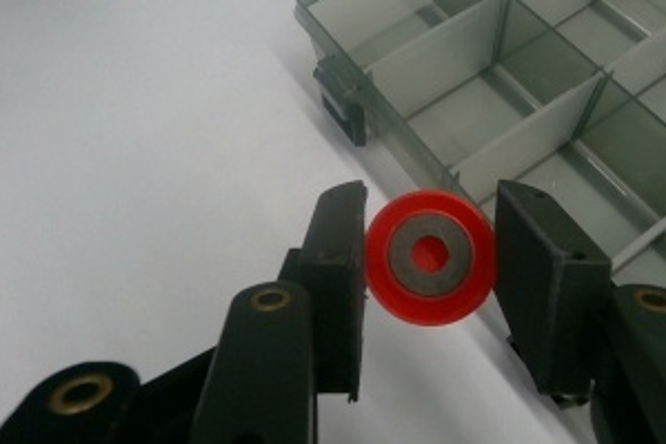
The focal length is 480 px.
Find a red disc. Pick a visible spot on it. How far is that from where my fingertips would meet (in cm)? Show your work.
Where the fingertips would meet: at (423, 229), depth: about 11.2 cm
Red disc: at (442, 258), depth: about 8.9 cm
Ahead = object depth - fingertip depth = 8.9 - 11.2 = -2.3 cm
Right of the fingertips: about 0.2 cm
Down from the fingertips: about 0.4 cm
Straight-line distance = sqrt(ahead^2 + right^2 + down^2) = sqrt((-2.3)^2 + 0.2^2 + 0.4^2) = 2.3 cm
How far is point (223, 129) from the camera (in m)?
0.209
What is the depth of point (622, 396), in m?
0.065
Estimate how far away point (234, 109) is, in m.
0.213
